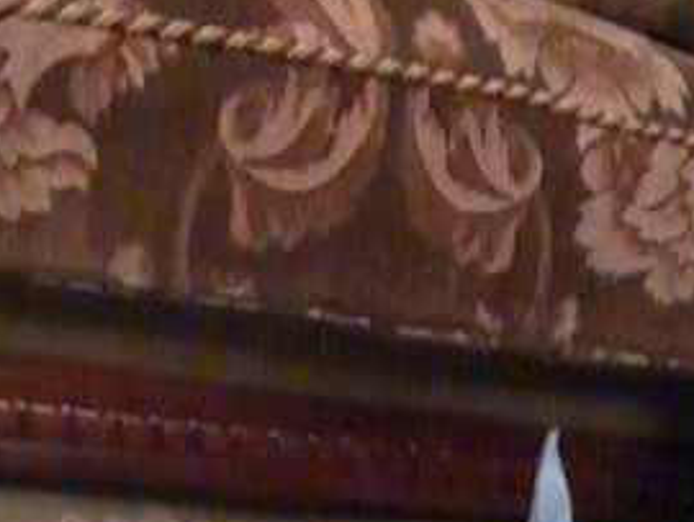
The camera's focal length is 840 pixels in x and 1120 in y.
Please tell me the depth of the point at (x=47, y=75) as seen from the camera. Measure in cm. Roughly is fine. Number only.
58

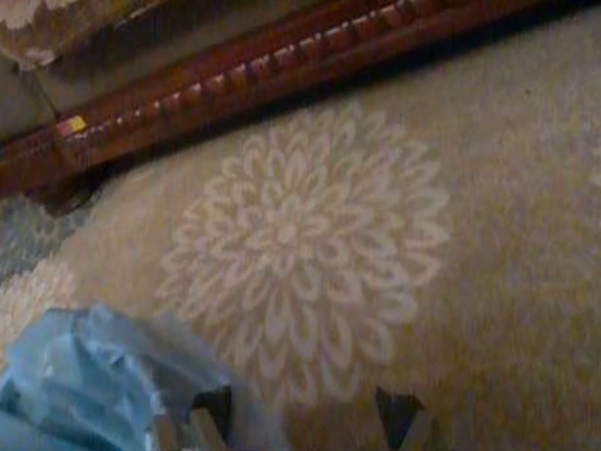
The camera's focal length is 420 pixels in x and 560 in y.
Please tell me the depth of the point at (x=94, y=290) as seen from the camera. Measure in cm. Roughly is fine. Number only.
73

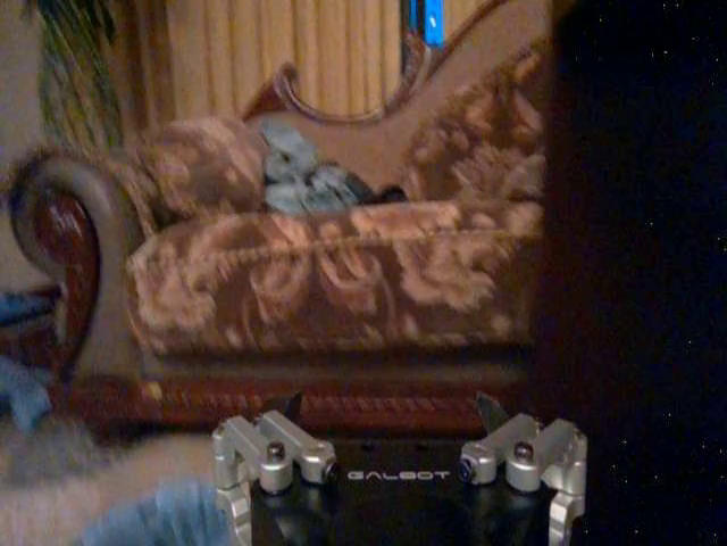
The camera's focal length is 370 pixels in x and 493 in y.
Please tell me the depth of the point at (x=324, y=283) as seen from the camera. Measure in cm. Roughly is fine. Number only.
80

